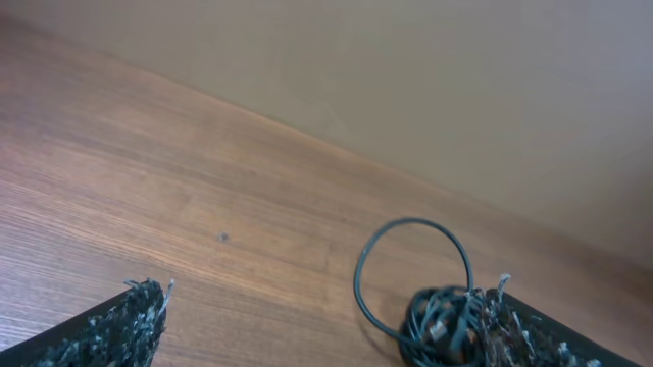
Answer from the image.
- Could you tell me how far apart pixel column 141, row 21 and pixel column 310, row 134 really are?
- About 0.333m apart.
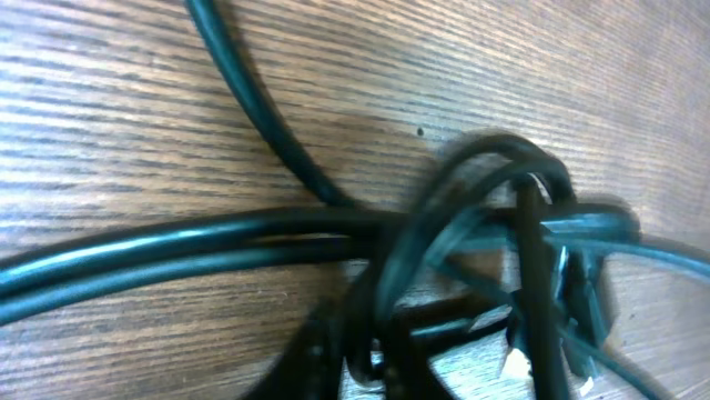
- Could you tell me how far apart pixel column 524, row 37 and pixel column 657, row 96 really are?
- About 0.101m apart.
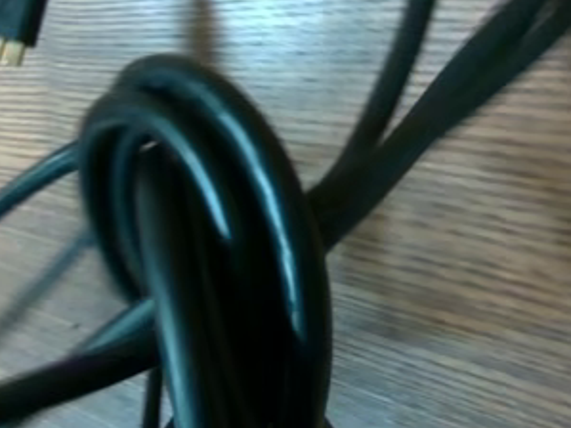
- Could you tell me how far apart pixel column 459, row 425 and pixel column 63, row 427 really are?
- About 0.162m apart.
